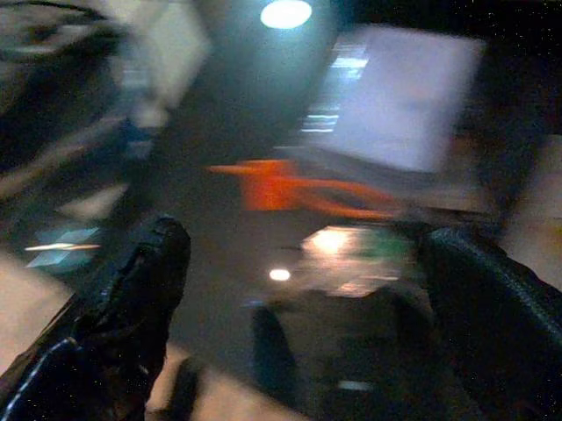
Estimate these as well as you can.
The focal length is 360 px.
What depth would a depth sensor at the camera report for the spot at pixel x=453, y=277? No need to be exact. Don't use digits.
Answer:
eight centimetres
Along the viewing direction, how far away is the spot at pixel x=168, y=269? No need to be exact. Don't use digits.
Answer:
eight centimetres
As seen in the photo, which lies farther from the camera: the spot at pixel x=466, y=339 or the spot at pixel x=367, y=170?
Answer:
the spot at pixel x=367, y=170
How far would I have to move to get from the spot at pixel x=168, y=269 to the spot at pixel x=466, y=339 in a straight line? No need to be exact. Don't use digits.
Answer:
seven centimetres
